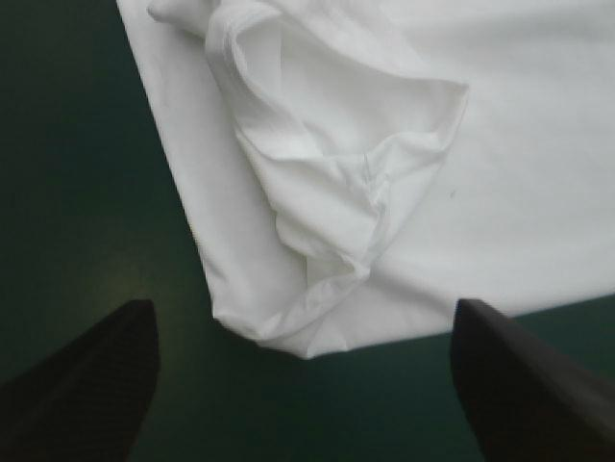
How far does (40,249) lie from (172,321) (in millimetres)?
85

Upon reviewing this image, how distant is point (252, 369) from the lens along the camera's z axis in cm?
26.5

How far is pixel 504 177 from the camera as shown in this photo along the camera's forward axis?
0.258m

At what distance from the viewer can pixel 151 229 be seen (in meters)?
0.265

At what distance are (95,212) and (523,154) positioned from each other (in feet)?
0.776

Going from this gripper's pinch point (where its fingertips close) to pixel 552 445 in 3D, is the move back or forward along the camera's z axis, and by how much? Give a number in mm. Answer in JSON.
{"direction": "back", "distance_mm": 44}

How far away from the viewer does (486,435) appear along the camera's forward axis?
0.334ft

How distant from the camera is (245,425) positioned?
0.265 metres

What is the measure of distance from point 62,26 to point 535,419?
29.1cm

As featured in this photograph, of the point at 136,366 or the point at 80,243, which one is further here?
the point at 80,243

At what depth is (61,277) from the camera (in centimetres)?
26.9

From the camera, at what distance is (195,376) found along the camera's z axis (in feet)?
0.873

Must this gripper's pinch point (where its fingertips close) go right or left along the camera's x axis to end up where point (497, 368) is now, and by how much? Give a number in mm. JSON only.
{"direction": "right", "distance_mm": 37}

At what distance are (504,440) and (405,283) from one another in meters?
0.159

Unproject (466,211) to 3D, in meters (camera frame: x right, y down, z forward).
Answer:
(0.088, 0.002, 0.257)

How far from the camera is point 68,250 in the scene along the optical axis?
26.8 centimetres

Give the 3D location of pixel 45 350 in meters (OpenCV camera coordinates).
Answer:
(-0.144, 0.080, 0.269)

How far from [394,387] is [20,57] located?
27.7 cm

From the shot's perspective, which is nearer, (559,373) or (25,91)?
(559,373)

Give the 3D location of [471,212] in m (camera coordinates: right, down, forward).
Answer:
(0.090, 0.003, 0.257)

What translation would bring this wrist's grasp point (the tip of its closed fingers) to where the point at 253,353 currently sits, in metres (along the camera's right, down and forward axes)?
(-0.030, 0.050, 0.145)

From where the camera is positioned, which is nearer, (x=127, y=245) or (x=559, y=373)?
(x=559, y=373)

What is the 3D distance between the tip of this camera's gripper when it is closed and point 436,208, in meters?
0.156

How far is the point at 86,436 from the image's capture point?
0.085 meters

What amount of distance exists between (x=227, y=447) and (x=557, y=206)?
22.3 cm
